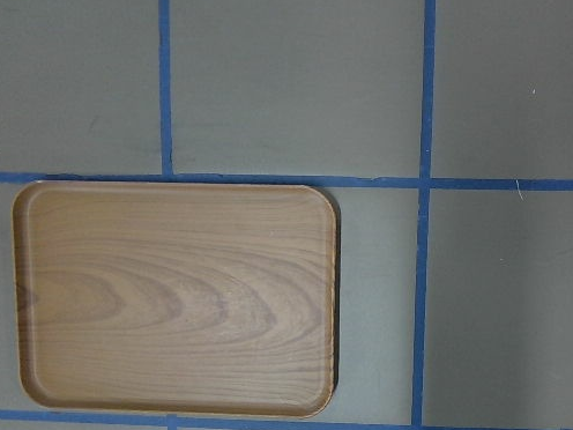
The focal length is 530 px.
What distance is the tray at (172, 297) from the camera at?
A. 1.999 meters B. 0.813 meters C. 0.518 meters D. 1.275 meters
C. 0.518 meters

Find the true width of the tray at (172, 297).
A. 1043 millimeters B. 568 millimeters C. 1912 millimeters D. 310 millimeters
D. 310 millimeters

